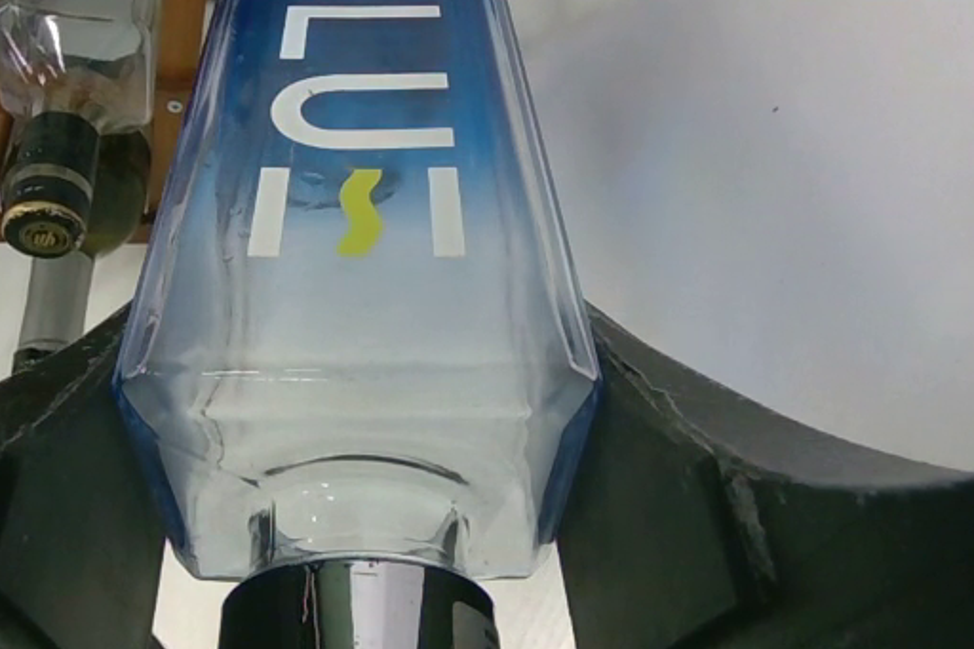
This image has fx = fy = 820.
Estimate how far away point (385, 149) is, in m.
0.125
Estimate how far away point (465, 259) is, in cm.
10.8
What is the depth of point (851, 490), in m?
0.051
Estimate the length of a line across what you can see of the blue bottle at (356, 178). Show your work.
Actual span ≈ 6.0 cm
Endpoints: (154, 230), (537, 133)
Span in pixels = √((537 - 154)² + (230 - 133)²) = 395 px
